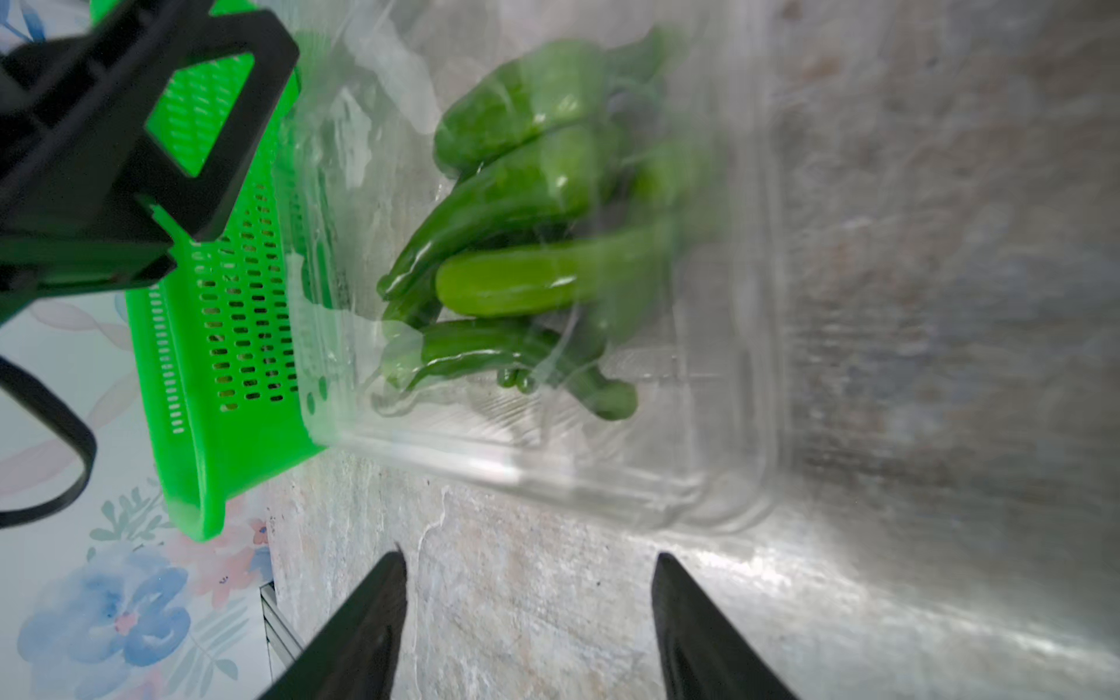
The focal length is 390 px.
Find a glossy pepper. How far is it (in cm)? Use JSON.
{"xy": [546, 91], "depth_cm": 10.7}
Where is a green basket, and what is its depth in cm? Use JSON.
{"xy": [212, 329], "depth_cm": 21.3}
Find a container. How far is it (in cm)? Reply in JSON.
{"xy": [566, 137], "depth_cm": 10.6}
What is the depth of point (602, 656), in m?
0.165
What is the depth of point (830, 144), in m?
0.101
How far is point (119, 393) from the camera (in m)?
0.464
